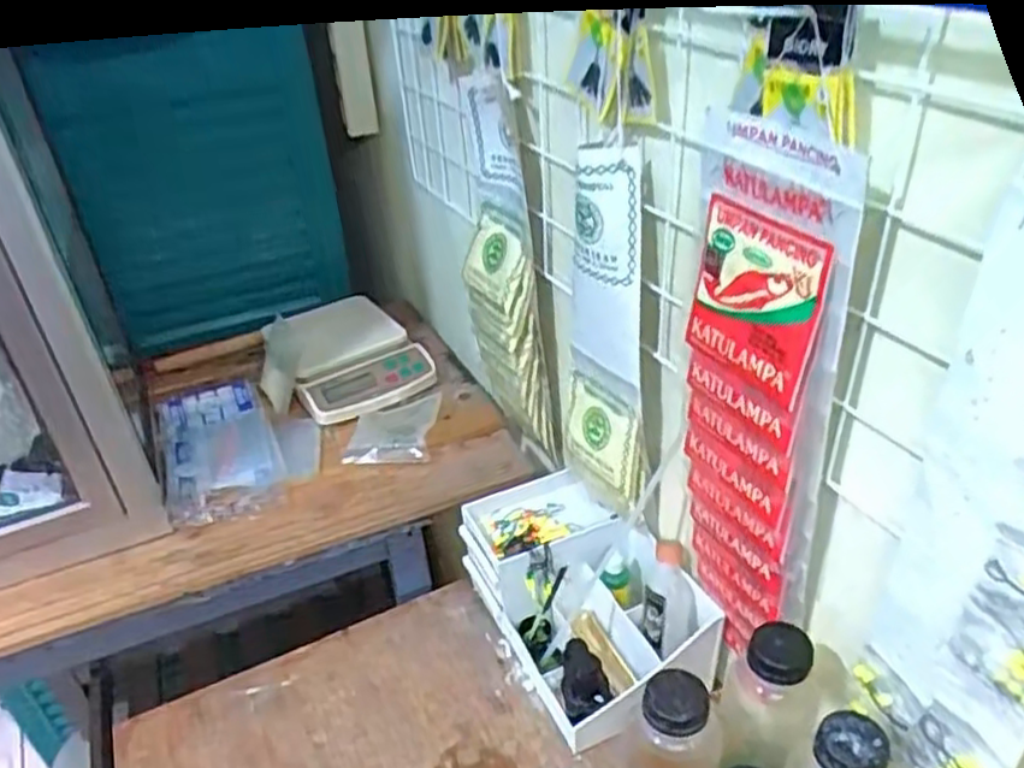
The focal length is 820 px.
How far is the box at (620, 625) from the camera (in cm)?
75.2
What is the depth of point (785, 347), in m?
0.508
